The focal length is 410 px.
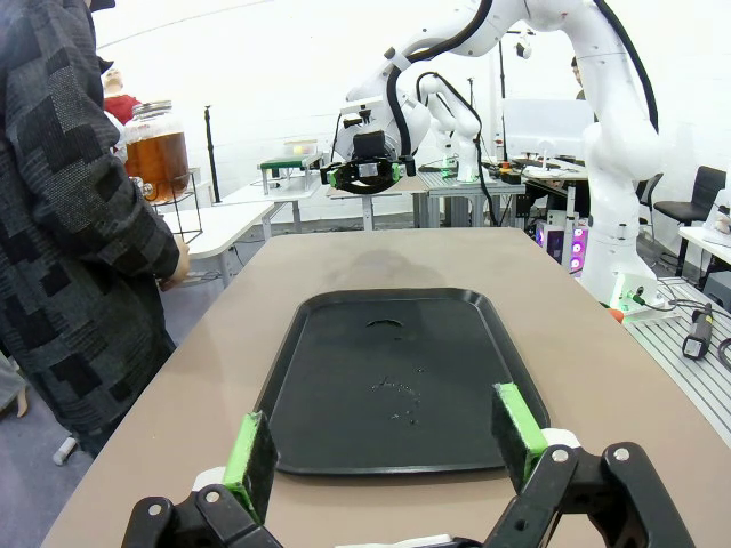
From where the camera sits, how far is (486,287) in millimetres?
623

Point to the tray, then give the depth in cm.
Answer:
[394,387], 41.1 cm

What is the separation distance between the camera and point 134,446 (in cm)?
33.3

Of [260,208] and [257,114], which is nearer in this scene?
[260,208]

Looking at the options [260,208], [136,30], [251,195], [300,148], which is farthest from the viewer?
[136,30]

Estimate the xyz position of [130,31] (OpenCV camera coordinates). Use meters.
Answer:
(-2.260, -2.391, 2.984)

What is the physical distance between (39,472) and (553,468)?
1940mm

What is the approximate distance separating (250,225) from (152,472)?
0.893 m

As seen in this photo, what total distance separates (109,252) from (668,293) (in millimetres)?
1097

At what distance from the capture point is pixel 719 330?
2.086ft

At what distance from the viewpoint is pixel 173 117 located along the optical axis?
0.912m

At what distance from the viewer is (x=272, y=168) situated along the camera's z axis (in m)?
2.297

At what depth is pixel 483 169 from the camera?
248.8 cm

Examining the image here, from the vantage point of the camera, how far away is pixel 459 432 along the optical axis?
343mm

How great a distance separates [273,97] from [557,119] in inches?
91.62

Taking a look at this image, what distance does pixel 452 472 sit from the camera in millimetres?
298

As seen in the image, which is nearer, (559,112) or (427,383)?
(427,383)

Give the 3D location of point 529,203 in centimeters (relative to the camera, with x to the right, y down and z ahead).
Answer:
(91.7, -43.7, 219.1)
